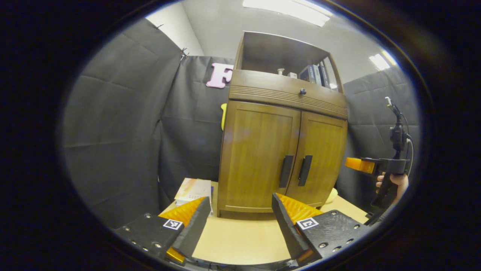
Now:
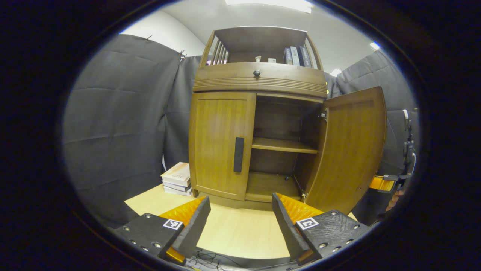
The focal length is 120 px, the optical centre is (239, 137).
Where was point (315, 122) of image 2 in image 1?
hidden
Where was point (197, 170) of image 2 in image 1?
[229, 189]
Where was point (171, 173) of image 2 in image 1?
[185, 194]
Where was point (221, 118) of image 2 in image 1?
[266, 134]
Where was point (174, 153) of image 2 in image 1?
[170, 165]
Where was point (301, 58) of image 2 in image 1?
[322, 77]
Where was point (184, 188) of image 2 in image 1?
hidden
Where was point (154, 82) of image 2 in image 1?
[152, 80]
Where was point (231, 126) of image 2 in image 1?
[275, 143]
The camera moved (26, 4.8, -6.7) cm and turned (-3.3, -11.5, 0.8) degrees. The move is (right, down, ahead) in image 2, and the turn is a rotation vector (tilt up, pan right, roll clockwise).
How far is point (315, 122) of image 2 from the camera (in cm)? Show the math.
Match in image 1: hidden, so can't triangulate
Estimated depth ≈ 48.3 cm
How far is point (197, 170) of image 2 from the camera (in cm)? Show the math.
Match in image 1: (229, 189)
Lens distortion: too large to triangulate
Estimated depth ≈ 54.1 cm
